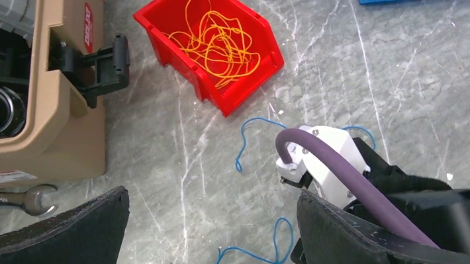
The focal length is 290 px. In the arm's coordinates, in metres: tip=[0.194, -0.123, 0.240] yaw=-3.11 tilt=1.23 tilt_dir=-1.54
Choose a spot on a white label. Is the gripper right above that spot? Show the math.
White label: pixel (8, 176)
Where the gripper would land: (220, 234)
Gap right in the picture ≈ -0.252 m
Gap up in the picture ≈ 0.058 m
Picture right, in the arm's axes = (cos(yaw), sin(yaw)) = (cos(-3.11), sin(-3.11)) = (-1.000, -0.032)
Picture up, in the arm's axes = (-sin(yaw), cos(yaw)) = (0.032, -1.000)
Move = gap right × picture right + gap up × picture up = -0.252 × (-1.000, -0.032) + 0.058 × (0.032, -1.000) = (0.254, -0.050) m
Target = tip + move = (0.194, -0.123) + (0.254, -0.050) = (0.448, -0.173) m
Distance to move = √(0.254² + (-0.050)²) = 0.259 m
Lined up (within 0.02 m)? 0.259 ≥ 0.02, so no
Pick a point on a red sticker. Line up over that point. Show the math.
Red sticker: pixel (88, 20)
Where the gripper would land: (220, 234)
Gap right in the picture ≈ -0.186 m
Gap up in the picture ≈ 0.280 m
Picture right, in the arm's axes = (cos(yaw), sin(yaw)) = (cos(-3.11), sin(-3.11)) = (-1.000, -0.032)
Picture up, in the arm's axes = (-sin(yaw), cos(yaw)) = (0.032, -1.000)
Move = gap right × picture right + gap up × picture up = -0.186 × (-1.000, -0.032) + 0.280 × (0.032, -1.000) = (0.195, -0.274) m
Target = tip + move = (0.194, -0.123) + (0.195, -0.274) = (0.389, -0.397) m
Distance to move = √(0.195² + (-0.274)²) = 0.336 m
Lined up already (within 0.02 m)? 0.336 ≥ 0.02, so no
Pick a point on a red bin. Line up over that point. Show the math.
Red bin: pixel (160, 16)
Where the gripper would land: (220, 234)
Gap right in the picture ≈ -0.089 m
Gap up in the picture ≈ 0.296 m
Picture right, in the arm's axes = (cos(yaw), sin(yaw)) = (cos(-3.11), sin(-3.11)) = (-1.000, -0.032)
Picture up, in the arm's axes = (-sin(yaw), cos(yaw)) = (0.032, -1.000)
Move = gap right × picture right + gap up × picture up = -0.089 × (-1.000, -0.032) + 0.296 × (0.032, -1.000) = (0.098, -0.293) m
Target = tip + move = (0.194, -0.123) + (0.098, -0.293) = (0.292, -0.416) m
Distance to move = √(0.098² + (-0.293)²) = 0.309 m
Lined up already (within 0.02 m)? 0.309 ≥ 0.02, so no
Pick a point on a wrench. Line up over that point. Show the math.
Wrench: pixel (26, 200)
Where the gripper would land: (220, 234)
Gap right in the picture ≈ -0.264 m
Gap up in the picture ≈ 0.042 m
Picture right, in the arm's axes = (cos(yaw), sin(yaw)) = (cos(-3.11), sin(-3.11)) = (-1.000, -0.032)
Picture up, in the arm's axes = (-sin(yaw), cos(yaw)) = (0.032, -1.000)
Move = gap right × picture right + gap up × picture up = -0.264 × (-1.000, -0.032) + 0.042 × (0.032, -1.000) = (0.265, -0.034) m
Target = tip + move = (0.194, -0.123) + (0.265, -0.034) = (0.459, -0.157) m
Distance to move = √(0.265² + (-0.034)²) = 0.267 m
Lined up already (within 0.02 m)? 0.267 ≥ 0.02, so no
